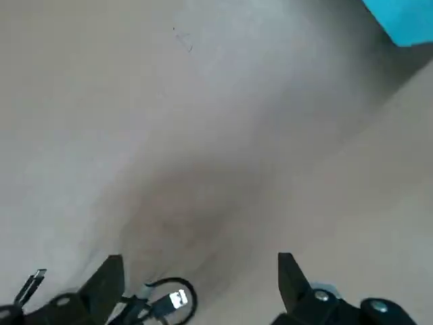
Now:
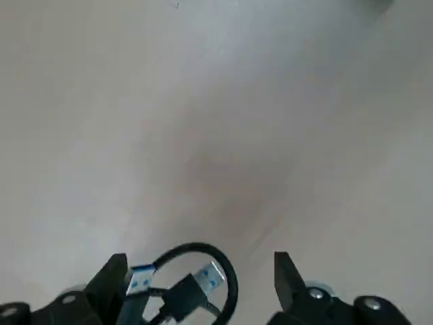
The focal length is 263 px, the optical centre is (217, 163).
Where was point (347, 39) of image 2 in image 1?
[345, 117]
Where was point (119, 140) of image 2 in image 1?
[103, 164]
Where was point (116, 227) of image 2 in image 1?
[82, 249]
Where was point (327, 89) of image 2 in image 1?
[318, 160]
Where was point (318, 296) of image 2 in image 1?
on the gripper
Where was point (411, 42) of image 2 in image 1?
[402, 134]
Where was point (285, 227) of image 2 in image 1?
[251, 281]
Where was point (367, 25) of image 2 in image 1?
[366, 109]
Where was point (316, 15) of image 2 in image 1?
[321, 89]
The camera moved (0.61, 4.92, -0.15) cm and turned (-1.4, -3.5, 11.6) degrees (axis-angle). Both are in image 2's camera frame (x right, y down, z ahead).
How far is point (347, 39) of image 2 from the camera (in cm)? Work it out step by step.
Match in image 1: (345, 117)
Lens distortion: small
Corrected for the turn = (345, 117) rotated by (1.4, 3.5, -11.6) degrees = (353, 81)
Shift in y = 81 - 39 = 42 px
Pixels from centre = 81 - 163 = -82 px
Depth = (focal length × move down - pixels from centre × move ahead) / shift = (263 × 4.92 - (-82) × (-0.15)) / 42 = (1293.96 - 12.3) / 42 = 1281.66 / 42 = 30.5 cm
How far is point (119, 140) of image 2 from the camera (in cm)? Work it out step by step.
Match in image 1: (103, 164)
Lens distortion: small
Corrected for the turn = (103, 164) rotated by (1.4, 3.5, -11.6) degrees = (123, 178)
Shift in y = 178 - 140 = 38 px
Pixels from centre = 178 - 163 = 15 px
Depth = (focal length × move down - pixels from centre × move ahead) / shift = (263 × 4.92 - 15 × (-0.15)) / 38 = (1293.96 - (-2.25)) / 38 = 1296.21 / 38 = 34.1 cm
